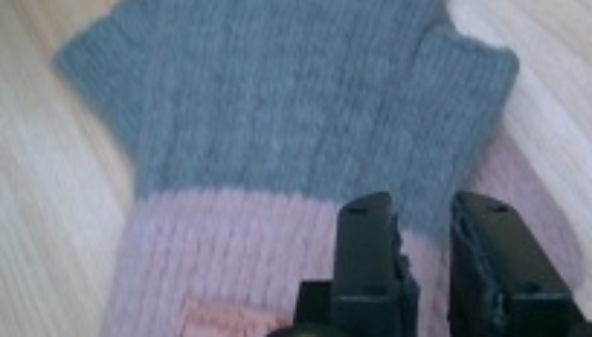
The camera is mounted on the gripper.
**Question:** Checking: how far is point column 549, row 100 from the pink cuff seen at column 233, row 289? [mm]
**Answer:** 109 mm.

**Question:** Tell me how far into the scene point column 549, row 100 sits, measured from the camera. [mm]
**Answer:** 187 mm.

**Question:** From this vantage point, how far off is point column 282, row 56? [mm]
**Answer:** 194 mm.

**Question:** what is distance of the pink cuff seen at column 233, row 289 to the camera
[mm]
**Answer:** 166 mm.

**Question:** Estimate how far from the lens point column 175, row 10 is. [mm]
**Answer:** 209 mm.

